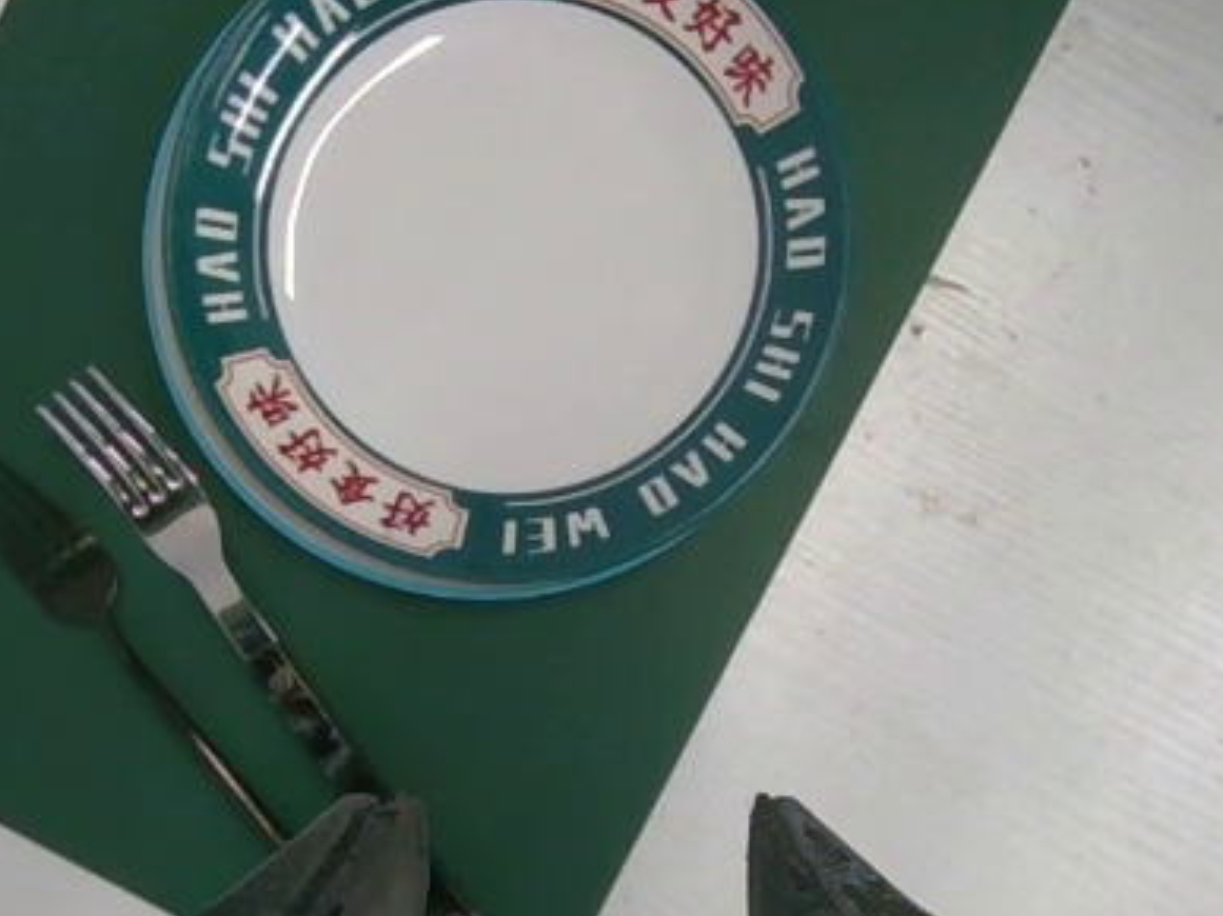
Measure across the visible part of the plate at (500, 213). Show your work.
True size: about 20.7 cm
Opposite edges: (146, 247), (845, 247)
Size in the image = 845 - 146 = 699 px
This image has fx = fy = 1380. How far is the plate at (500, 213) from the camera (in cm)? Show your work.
Depth = focal length * true size / size in the image = 1380 * 20.7 / 699 = 40.9 cm
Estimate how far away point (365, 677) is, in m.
0.425
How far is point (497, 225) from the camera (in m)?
0.412
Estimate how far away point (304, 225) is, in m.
0.413
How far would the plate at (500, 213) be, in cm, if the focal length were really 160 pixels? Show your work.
Depth = focal length * true size / size in the image = 160 * 20.7 / 699 = 4.7 cm
